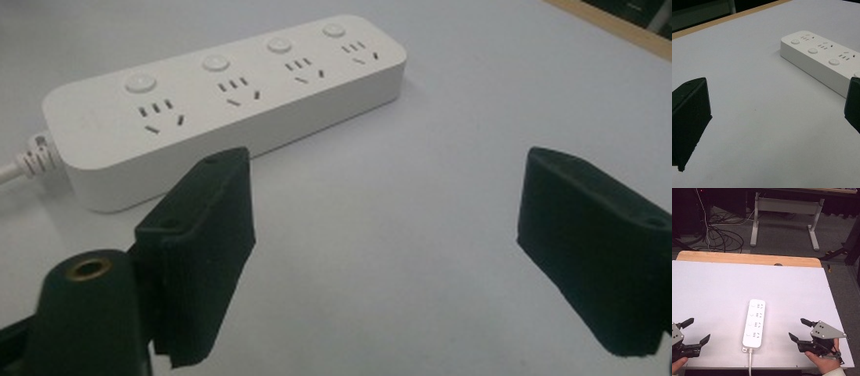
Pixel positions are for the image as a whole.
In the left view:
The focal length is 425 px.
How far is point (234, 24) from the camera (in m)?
0.337
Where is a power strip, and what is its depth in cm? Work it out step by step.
Pixel: (229, 98)
Edges: (60, 157), (403, 50)
Size in pixels = sqrt((403 - 60)**2 + (157 - 50)**2) = 359 px
Real size ~ 20.0 cm
Depth = focal length * real size / size in pixels = 425 * 20.0 / 359 = 23.7 cm
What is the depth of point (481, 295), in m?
0.196
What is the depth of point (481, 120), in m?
0.288
